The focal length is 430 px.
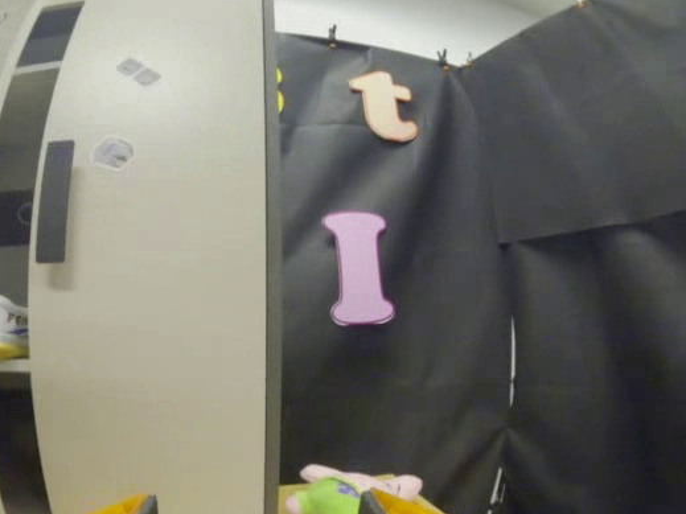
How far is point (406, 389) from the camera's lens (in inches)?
40.55

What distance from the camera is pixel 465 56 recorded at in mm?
1414

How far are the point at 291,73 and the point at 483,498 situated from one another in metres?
1.546

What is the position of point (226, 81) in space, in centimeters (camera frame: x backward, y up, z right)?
(-46.4, 24.9, -12.5)

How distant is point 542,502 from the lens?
884 millimetres

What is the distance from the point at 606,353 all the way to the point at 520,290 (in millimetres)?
332

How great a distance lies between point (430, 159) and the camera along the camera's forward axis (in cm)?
120.1

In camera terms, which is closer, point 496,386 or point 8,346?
point 8,346

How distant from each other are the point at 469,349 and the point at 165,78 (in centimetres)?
100.4

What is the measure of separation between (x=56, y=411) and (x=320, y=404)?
71.1 cm

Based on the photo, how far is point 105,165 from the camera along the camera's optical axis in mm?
392

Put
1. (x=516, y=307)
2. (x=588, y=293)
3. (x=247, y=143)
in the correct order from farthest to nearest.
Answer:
1. (x=516, y=307)
2. (x=588, y=293)
3. (x=247, y=143)

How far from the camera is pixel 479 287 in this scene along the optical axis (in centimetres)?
114.2

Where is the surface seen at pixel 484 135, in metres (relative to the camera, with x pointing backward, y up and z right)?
(-1.258, 0.450, 0.464)

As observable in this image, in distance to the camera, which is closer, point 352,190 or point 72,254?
point 72,254

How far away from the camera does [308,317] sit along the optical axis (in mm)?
990

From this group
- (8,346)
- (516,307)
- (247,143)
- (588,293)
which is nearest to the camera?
(8,346)

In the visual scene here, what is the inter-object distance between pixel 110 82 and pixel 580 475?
1269 millimetres

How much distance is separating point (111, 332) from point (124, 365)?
0.041 m

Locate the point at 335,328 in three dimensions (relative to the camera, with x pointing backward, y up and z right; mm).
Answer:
(-1005, -193, -17)

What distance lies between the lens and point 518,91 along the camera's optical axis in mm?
1108

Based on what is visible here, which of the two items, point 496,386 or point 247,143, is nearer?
point 247,143

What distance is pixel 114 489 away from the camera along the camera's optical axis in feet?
1.069
